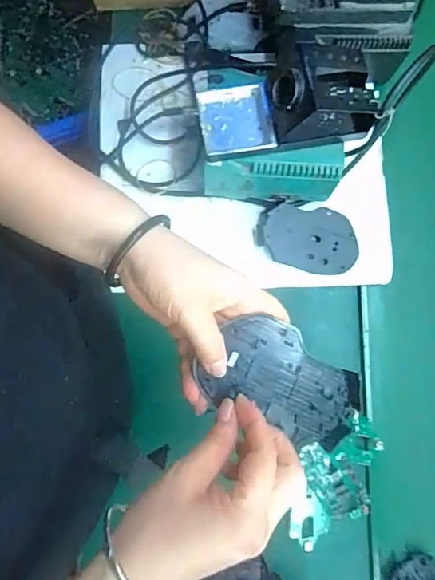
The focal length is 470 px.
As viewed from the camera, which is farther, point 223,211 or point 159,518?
point 223,211

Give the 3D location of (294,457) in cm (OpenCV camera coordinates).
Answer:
(4.9, 10.3, 30.3)

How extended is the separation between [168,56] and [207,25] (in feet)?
0.213

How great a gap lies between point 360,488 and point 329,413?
20.1cm

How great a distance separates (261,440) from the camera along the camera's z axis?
291 mm

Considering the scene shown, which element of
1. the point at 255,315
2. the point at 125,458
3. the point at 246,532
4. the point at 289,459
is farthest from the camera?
the point at 125,458

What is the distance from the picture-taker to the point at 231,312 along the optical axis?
330 millimetres

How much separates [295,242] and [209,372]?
0.788ft

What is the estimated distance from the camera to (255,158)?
1.471ft

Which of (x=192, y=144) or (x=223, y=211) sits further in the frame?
(x=223, y=211)

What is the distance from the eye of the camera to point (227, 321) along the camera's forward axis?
1.084 feet

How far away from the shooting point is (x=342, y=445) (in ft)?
1.618

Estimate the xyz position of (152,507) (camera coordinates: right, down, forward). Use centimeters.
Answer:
(-3.5, 11.8, 27.2)

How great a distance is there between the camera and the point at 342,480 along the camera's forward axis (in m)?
0.491

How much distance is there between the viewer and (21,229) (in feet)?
1.036

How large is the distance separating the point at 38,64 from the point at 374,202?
26.38 inches

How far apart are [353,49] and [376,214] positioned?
0.186 metres

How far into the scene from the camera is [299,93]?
382 millimetres

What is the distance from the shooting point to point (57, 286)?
32.5cm

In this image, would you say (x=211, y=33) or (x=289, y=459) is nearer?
(x=289, y=459)

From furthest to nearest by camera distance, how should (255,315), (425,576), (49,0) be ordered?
1. (49,0)
2. (425,576)
3. (255,315)

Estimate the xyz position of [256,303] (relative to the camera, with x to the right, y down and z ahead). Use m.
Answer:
(0.028, 0.008, 0.326)

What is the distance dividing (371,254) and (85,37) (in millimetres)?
664
